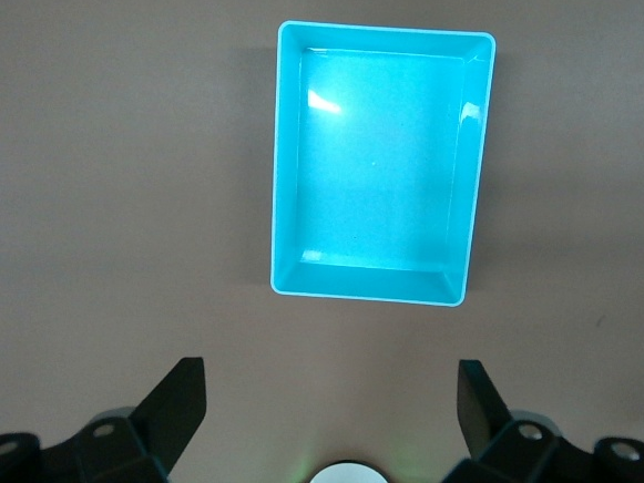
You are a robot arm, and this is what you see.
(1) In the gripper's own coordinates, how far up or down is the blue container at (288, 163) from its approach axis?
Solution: up by 4.1 in
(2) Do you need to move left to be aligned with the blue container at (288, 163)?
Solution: yes
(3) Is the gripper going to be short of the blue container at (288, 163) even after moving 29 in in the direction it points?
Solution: no
